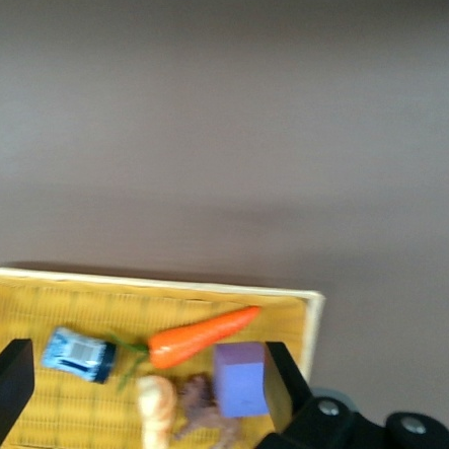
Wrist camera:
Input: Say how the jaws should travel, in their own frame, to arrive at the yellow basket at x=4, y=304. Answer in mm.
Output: 194 mm left; 90 mm down; 294 mm forward
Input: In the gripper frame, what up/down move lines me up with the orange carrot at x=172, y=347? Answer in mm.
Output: 137 mm down
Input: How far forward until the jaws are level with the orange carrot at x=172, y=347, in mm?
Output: 280 mm
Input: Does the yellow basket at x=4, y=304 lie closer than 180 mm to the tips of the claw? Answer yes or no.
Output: no
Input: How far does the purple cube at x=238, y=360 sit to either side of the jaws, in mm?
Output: 82 mm right
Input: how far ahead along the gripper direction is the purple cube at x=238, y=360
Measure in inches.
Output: 10.6 in
